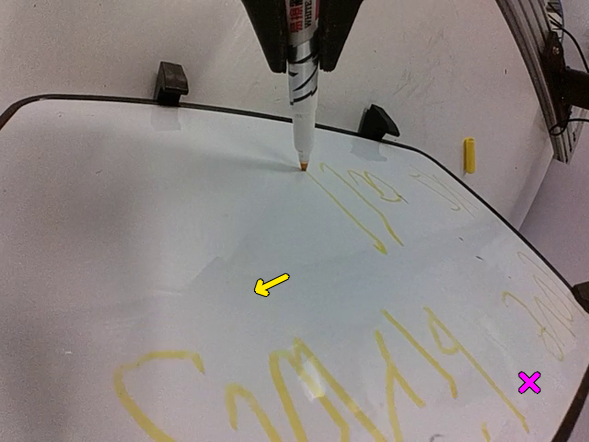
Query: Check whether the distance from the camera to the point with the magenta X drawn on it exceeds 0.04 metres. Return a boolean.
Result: True
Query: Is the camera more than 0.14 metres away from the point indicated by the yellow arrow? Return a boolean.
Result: False
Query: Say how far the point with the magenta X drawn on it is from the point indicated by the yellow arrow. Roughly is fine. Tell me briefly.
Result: Somewhere around 0.09 metres.
